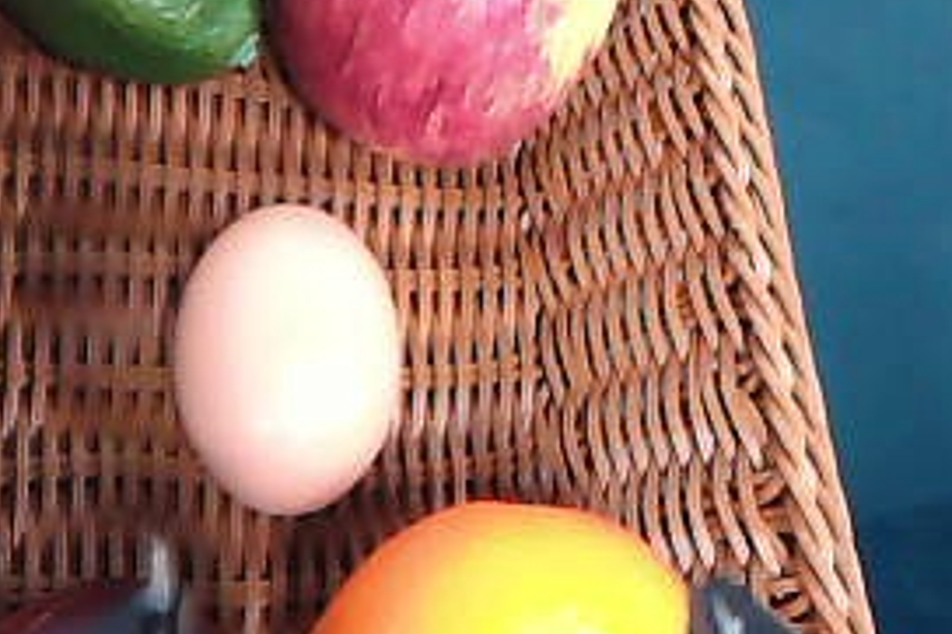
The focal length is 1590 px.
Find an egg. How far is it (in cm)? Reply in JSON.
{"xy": [288, 338], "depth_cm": 29.2}
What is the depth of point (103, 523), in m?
0.308
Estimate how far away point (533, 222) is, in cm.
36.7
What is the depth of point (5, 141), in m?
0.332
